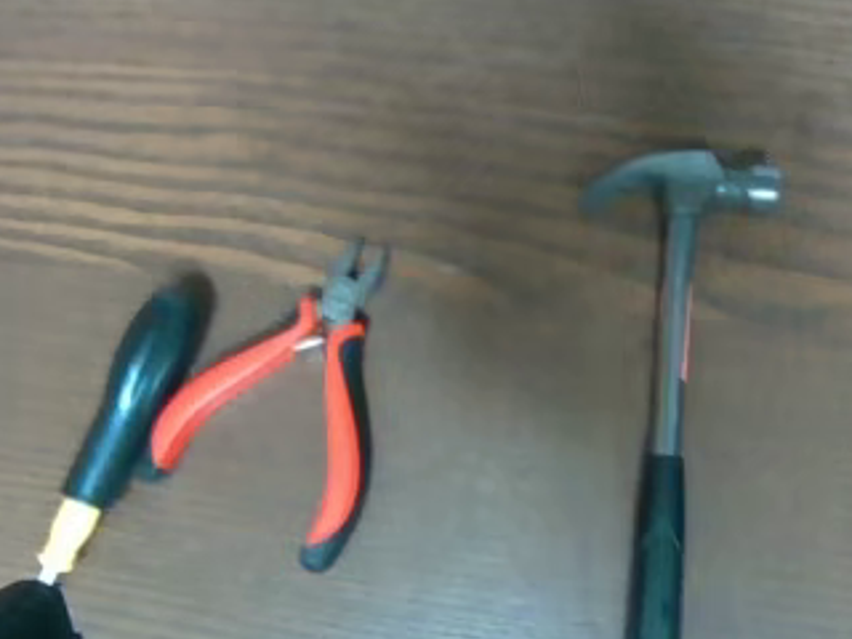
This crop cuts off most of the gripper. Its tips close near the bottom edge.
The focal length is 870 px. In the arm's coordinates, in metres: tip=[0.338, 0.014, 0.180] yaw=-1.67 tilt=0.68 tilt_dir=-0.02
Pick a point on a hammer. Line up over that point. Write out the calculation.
Hammer: at (696, 185)
Going straight down, the gripper lands at: (530, 562)
Gap right in the image: about 0.055 m
Gap up in the image: about 0.123 m
Image right, in the arm's axes = (cos(yaw), sin(yaw)) = (cos(-1.67), sin(-1.67)) = (-0.099, -0.995)
Image up, in the arm's axes = (-sin(yaw), cos(yaw)) = (0.995, -0.099)
Move = gap right * image right + gap up * image up = 0.055 * (-0.099, -0.995) + 0.123 * (0.995, -0.099) = (0.117, -0.067) m
Goal = tip + move = (0.338, 0.014) + (0.117, -0.067) = (0.455, -0.053) m
Distance to move = sqrt(0.117^2 + (-0.067)^2) = 0.135 m
Lined up before the move (within 0.02 m)? 0.135 >= 0.02, so no
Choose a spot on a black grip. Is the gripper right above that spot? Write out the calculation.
Black grip: at (656, 581)
Going straight down, the gripper lands at: (530, 562)
Gap right in the image: about 0.040 m
Gap up in the image: about -0.005 m
Image right, in the arm's axes = (cos(yaw), sin(yaw)) = (cos(-1.67), sin(-1.67)) = (-0.099, -0.995)
Image up, in the arm's axes = (-sin(yaw), cos(yaw)) = (0.995, -0.099)
Move = gap right * image right + gap up * image up = 0.040 * (-0.099, -0.995) + (-0.005) * (0.995, -0.099) = (-0.009, -0.039) m
Goal = tip + move = (0.338, 0.014) + (-0.009, -0.039) = (0.329, -0.025) m
Distance to move = sqrt((-0.009)^2 + (-0.039)^2) = 0.040 m
Lined up (within 0.02 m)? 0.040 >= 0.02, so no
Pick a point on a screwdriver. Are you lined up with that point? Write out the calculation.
Screwdriver: at (169, 320)
Going straight down, the gripper lands at: (530, 562)
Gap right in the image: about -0.120 m
Gap up in the image: about 0.076 m
Image right, in the arm's axes = (cos(yaw), sin(yaw)) = (cos(-1.67), sin(-1.67)) = (-0.099, -0.995)
Image up, in the arm's axes = (-sin(yaw), cos(yaw)) = (0.995, -0.099)
Move = gap right * image right + gap up * image up = -0.120 * (-0.099, -0.995) + 0.076 * (0.995, -0.099) = (0.087, 0.112) m
Goal = tip + move = (0.338, 0.014) + (0.087, 0.112) = (0.425, 0.126) m
Distance to move = sqrt(0.087^2 + 0.112^2) = 0.142 m
Lined up (within 0.02 m)? 0.142 >= 0.02, so no
